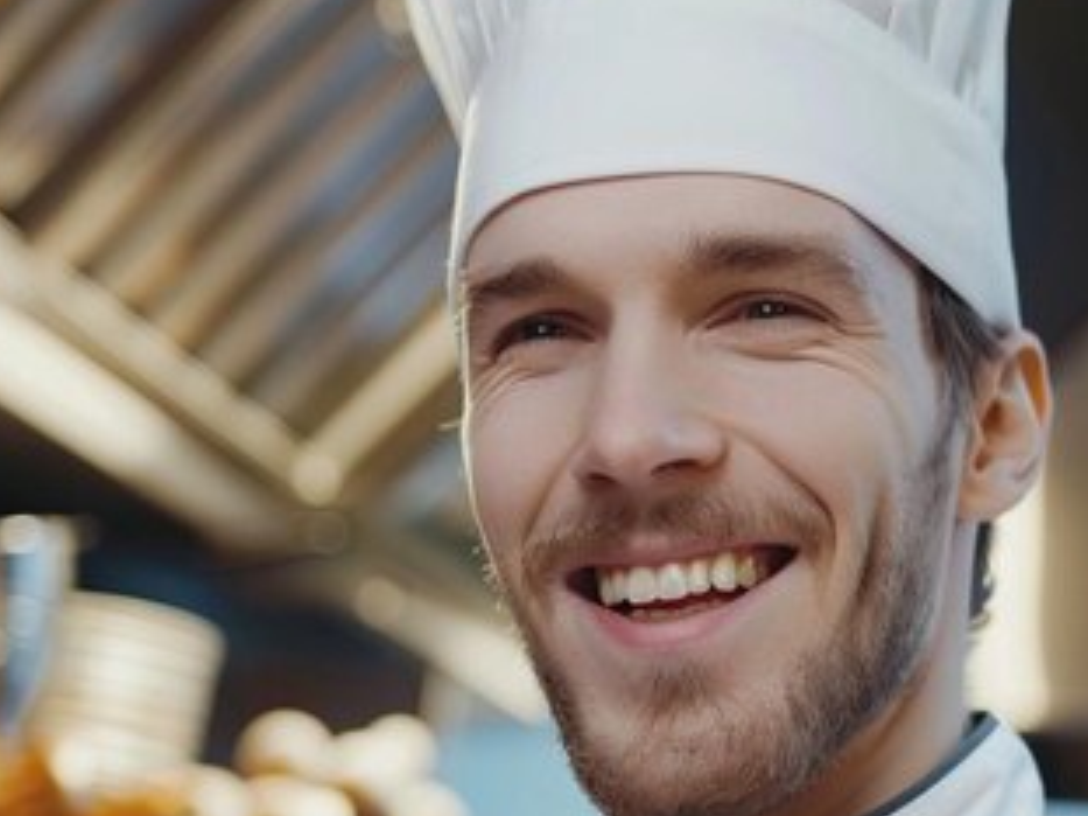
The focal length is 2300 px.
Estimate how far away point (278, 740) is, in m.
2.675
